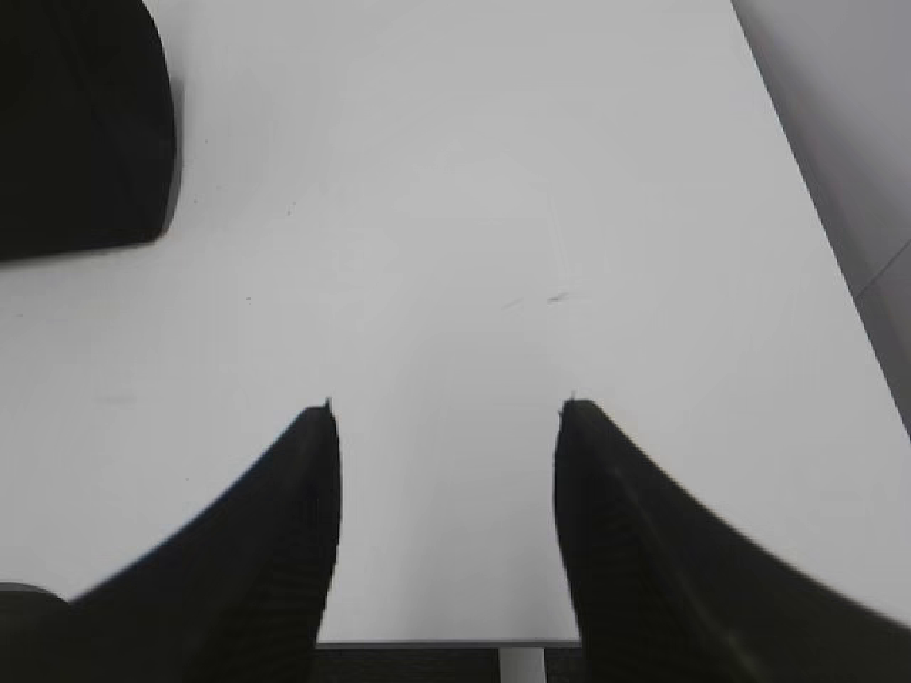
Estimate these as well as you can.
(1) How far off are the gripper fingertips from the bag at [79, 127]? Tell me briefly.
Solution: The Euclidean distance from the gripper fingertips to the bag at [79, 127] is 0.306 m.
